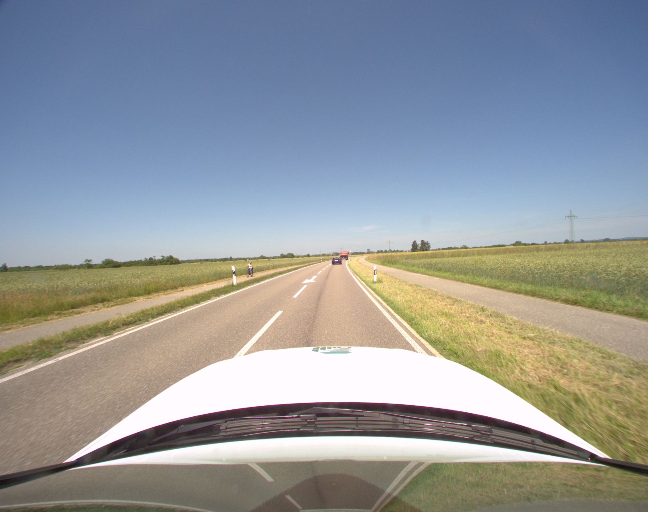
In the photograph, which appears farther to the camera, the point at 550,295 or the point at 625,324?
the point at 550,295

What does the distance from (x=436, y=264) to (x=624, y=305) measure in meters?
14.9

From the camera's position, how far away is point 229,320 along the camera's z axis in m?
5.81

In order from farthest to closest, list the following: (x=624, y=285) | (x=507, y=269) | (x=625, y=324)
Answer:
(x=507, y=269)
(x=624, y=285)
(x=625, y=324)

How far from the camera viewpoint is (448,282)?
13847 millimetres

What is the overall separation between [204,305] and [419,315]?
6.39 metres

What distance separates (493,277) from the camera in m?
13.3

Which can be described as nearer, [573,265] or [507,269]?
[573,265]

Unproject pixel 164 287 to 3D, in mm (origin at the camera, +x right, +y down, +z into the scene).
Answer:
(-11159, 2184, 16538)

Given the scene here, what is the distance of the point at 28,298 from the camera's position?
9461mm

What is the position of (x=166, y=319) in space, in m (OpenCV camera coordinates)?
(-4.03, 1.59, 6.01)

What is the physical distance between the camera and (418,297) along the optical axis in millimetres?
8408

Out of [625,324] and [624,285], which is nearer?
[625,324]

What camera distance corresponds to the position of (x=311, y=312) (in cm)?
670

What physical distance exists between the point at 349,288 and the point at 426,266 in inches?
573

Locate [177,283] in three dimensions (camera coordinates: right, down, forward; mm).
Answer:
(-11387, 2156, 18312)

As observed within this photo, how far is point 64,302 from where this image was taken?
10.4m

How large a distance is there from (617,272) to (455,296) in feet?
17.3

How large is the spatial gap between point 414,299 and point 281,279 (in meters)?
9.92

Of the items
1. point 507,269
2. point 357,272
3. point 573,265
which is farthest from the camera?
point 357,272

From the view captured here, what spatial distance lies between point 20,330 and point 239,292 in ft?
21.6

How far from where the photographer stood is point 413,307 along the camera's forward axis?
6433 mm

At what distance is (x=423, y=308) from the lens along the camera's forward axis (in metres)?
6.38
